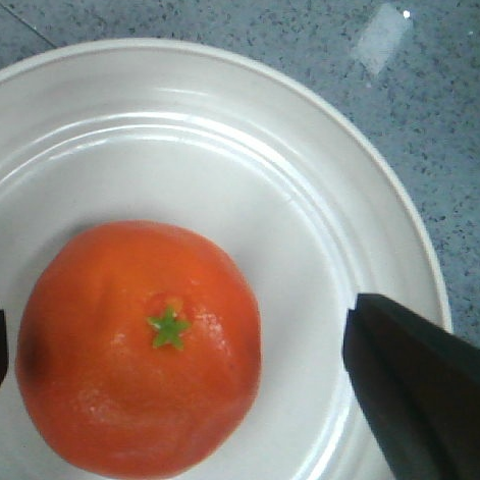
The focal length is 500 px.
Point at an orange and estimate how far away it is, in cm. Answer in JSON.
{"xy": [140, 353], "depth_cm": 11.9}
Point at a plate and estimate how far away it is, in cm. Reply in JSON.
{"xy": [190, 136], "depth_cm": 18.9}
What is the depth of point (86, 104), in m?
0.176
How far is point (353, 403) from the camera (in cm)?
18.5
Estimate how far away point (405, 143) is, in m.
0.218
